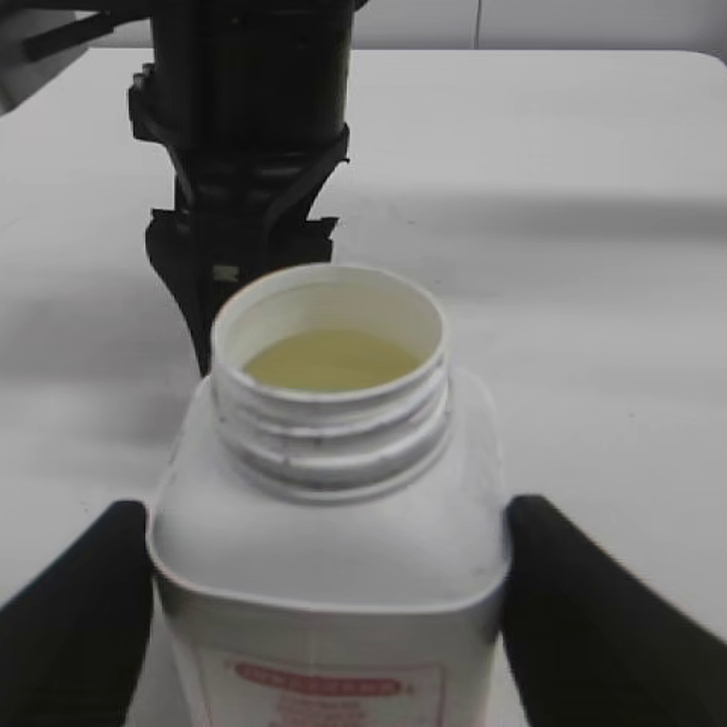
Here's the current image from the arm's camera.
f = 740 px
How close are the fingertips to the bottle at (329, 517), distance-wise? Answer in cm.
Around 2.0 centimetres, I'd say.
